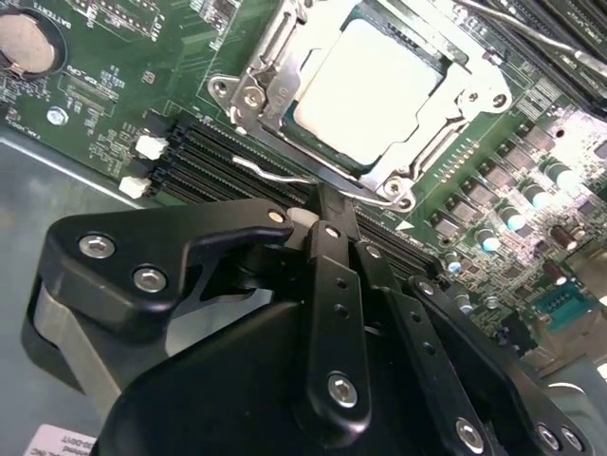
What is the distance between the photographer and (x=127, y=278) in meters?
0.068

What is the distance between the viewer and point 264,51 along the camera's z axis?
13.6 cm

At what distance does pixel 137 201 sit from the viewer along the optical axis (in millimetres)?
172

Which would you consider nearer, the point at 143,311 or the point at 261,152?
the point at 143,311

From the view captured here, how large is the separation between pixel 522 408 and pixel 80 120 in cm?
18.1

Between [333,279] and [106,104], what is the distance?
0.124 meters

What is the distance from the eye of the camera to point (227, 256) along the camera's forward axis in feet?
0.346

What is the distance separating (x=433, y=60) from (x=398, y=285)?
0.084 m

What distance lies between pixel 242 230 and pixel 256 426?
51 millimetres

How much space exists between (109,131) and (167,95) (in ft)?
0.104

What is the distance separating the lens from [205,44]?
5.50 inches

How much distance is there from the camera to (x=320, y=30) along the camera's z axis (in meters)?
0.130

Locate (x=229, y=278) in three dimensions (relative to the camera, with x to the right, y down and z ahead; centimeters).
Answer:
(-2.1, 1.5, 10.7)

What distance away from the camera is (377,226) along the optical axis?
18.2 cm

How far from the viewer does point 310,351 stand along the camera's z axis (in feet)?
0.225

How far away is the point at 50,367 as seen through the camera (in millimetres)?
77

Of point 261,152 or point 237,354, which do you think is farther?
point 261,152

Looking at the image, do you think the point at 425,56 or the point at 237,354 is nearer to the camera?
the point at 237,354

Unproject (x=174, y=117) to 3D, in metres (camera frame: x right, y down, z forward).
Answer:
(-0.051, -0.043, 0.148)

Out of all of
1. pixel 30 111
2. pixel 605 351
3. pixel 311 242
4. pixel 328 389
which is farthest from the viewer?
pixel 605 351

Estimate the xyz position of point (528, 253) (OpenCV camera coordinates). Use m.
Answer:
(0.116, 0.014, 0.190)

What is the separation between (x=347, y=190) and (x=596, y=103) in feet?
0.336

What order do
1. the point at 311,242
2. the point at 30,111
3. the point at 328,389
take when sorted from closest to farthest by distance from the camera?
the point at 328,389, the point at 311,242, the point at 30,111
